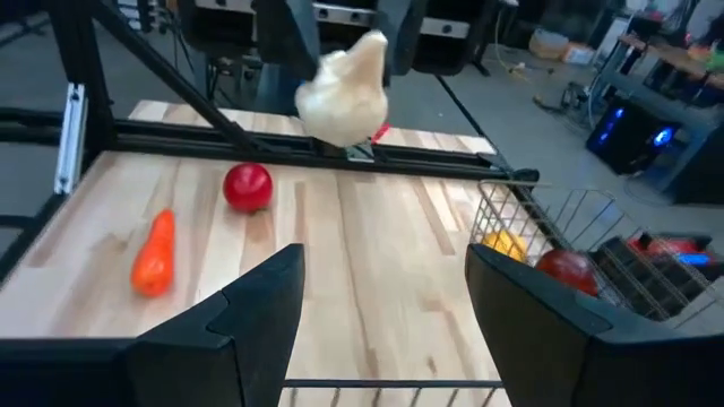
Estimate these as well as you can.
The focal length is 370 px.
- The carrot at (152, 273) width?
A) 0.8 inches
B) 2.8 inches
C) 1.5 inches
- C)
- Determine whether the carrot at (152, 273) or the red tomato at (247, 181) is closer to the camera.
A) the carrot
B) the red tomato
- A)
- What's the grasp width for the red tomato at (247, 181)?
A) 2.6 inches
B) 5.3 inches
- A)
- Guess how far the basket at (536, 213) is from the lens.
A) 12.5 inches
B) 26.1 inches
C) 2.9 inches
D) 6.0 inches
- B)
